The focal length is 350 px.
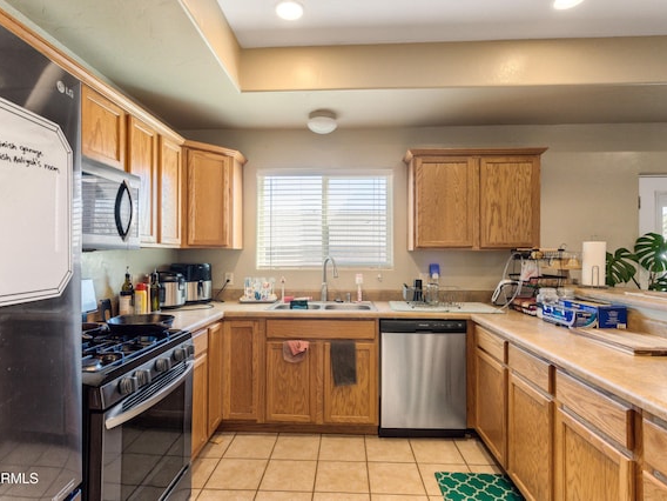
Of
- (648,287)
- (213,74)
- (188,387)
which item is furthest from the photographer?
(648,287)

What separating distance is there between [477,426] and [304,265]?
185cm

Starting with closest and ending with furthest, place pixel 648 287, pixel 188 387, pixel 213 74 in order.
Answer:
pixel 188 387 → pixel 213 74 → pixel 648 287

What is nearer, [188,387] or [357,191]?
[188,387]

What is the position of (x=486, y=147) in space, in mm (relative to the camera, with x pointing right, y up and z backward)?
(1333, 895, -3013)

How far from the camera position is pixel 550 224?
3057mm

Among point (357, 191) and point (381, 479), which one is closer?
point (381, 479)

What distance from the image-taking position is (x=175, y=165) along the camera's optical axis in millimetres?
2583

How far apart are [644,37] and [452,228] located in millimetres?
1708

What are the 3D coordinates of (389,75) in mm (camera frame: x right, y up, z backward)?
(383, 1198, -2374)

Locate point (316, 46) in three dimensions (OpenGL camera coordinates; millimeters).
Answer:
(-119, 1416, -2398)

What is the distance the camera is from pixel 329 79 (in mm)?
2383

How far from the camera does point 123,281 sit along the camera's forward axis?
2365 millimetres

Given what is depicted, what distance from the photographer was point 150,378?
4.70ft

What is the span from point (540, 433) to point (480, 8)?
7.61ft

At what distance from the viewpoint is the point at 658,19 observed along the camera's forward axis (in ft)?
6.95

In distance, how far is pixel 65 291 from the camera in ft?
2.94

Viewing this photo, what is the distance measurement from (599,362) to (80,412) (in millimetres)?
1810

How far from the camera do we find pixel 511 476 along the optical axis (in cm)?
189

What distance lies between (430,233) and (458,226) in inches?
9.1

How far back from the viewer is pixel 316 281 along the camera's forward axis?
3.18 meters

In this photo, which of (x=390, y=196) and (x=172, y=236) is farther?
(x=390, y=196)

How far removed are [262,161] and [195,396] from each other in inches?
80.3
